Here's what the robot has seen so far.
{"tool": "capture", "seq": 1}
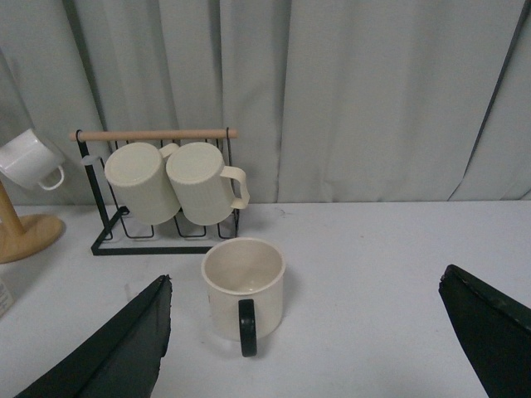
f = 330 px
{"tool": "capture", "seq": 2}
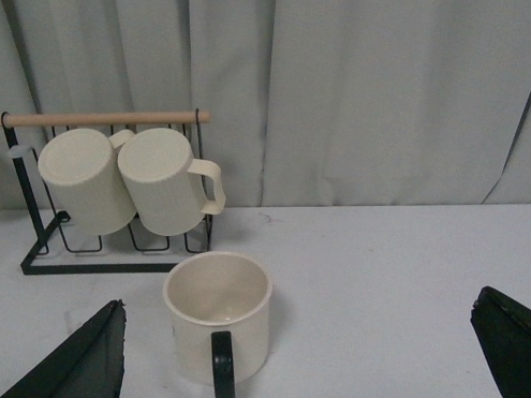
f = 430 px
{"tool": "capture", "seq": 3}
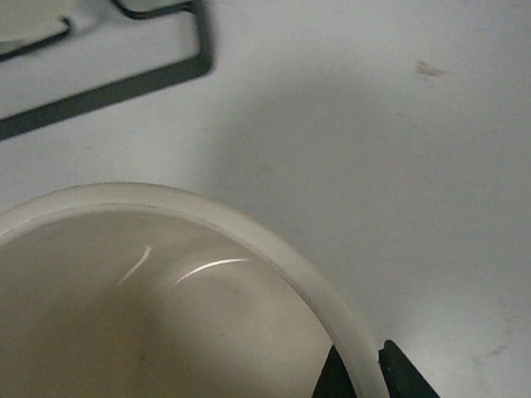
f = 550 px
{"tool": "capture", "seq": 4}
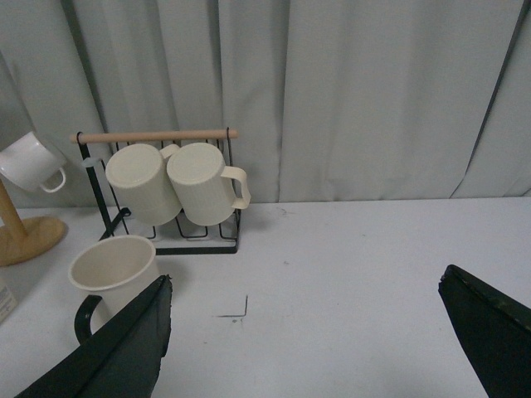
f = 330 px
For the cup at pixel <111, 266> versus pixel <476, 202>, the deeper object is pixel <476, 202>.
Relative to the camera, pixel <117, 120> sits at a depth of 540 mm.
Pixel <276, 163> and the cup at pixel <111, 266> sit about 308 mm from each other.
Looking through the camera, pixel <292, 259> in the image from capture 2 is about 532 mm away.
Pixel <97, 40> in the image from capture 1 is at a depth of 472 mm.
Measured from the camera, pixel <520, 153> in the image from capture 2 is 583 mm away.
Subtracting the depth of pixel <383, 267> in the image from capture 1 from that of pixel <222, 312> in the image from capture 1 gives -123 mm.
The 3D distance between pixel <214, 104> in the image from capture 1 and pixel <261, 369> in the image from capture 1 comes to 370 mm.
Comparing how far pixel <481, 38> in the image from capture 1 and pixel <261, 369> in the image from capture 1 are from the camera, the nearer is pixel <261, 369> in the image from capture 1.
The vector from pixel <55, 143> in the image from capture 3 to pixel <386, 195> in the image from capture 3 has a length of 135 mm.
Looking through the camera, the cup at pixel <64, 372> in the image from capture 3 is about 137 mm away.
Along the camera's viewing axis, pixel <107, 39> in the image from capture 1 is 467 mm out.
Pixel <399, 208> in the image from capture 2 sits 640 mm from the camera.
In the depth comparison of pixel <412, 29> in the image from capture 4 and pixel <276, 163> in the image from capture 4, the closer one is pixel <412, 29> in the image from capture 4.
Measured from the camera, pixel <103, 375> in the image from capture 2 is 84 mm away.
